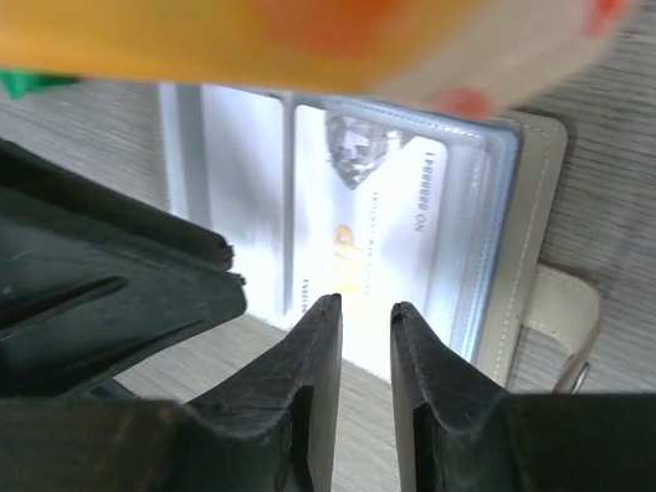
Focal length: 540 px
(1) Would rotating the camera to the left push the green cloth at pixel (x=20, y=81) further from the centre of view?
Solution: No.
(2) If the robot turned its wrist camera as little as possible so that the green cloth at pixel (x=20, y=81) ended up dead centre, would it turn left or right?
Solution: Left.
